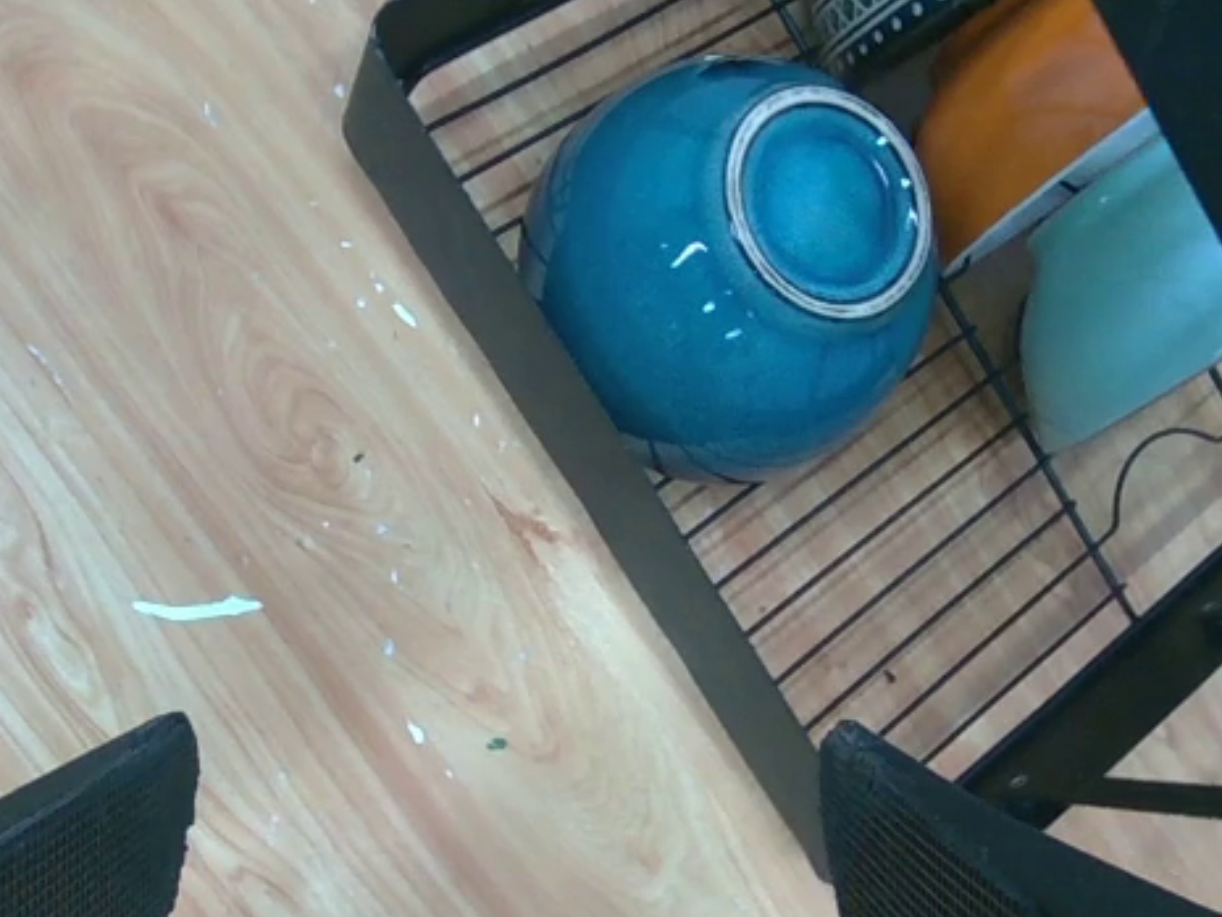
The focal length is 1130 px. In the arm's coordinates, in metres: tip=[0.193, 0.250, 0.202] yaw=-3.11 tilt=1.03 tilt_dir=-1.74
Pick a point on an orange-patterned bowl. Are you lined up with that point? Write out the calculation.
Orange-patterned bowl: pixel (1036, 122)
Going straight down, the gripper lands at: (326, 741)
Gap right in the image ≈ 0.177 m
Gap up in the image ≈ 0.169 m
Image right, in the arm's axes = (cos(yaw), sin(yaw)) = (cos(-3.11), sin(-3.11)) = (-1.000, -0.032)
Image up, in the arm's axes = (-sin(yaw), cos(yaw)) = (0.032, -1.000)
Move = gap right × image right + gap up × image up = 0.177 × (-1.000, -0.032) + 0.169 × (0.032, -1.000) = (-0.172, -0.175) m
Target = tip + move = (0.193, 0.250) + (-0.172, -0.175) = (0.021, 0.075) m
Length of the move = √((-0.172)² + (-0.175)²) = 0.245 m
Lined up (within 0.02 m)? 0.245 ≥ 0.02, so no
